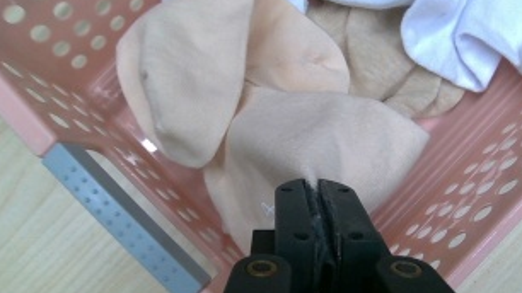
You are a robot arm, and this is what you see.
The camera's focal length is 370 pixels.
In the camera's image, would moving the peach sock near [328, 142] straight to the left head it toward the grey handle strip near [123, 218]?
yes
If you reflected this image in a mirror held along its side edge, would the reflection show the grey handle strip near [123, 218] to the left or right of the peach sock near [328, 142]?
right
